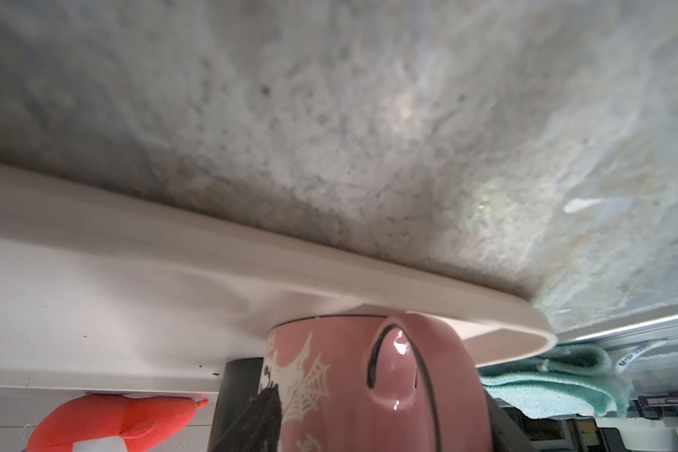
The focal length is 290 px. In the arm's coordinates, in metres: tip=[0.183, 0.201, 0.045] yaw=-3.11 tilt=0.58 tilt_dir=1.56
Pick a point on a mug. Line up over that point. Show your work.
Mug: pixel (366, 406)
Going straight down, the gripper lands at: (369, 367)
Offset right in the image ~ -0.001 m
Offset up in the image ~ 0.004 m
Image right, in the arm's axes = (cos(yaw), sin(yaw)) = (cos(-3.11), sin(-3.11)) = (-1.000, -0.032)
Image up, in the arm's axes = (-sin(yaw), cos(yaw)) = (0.032, -1.000)
Move = offset right * image right + offset up * image up = -0.001 * (-1.000, -0.032) + 0.004 * (0.032, -1.000) = (0.001, -0.004) m
Goal = tip + move = (0.183, 0.201) + (0.001, -0.004) = (0.184, 0.197) m
Distance to move = sqrt(0.001**2 + (-0.004)**2) = 0.004 m
Lined up before the move (within 0.02 m)? 0.004 < 0.02, so yes
